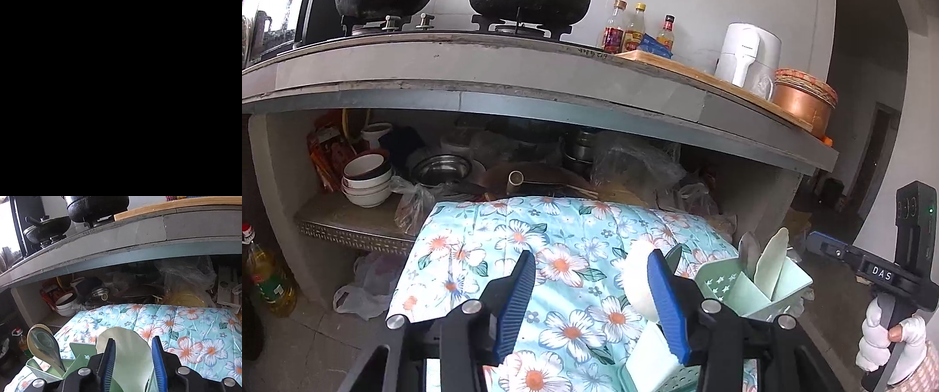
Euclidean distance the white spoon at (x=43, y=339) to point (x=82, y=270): 331 mm
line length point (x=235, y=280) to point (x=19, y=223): 1426 mm
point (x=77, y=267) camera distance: 511 mm
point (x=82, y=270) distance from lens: 515 mm
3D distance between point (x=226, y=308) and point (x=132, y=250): 422 mm
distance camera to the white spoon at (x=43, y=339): 222 mm
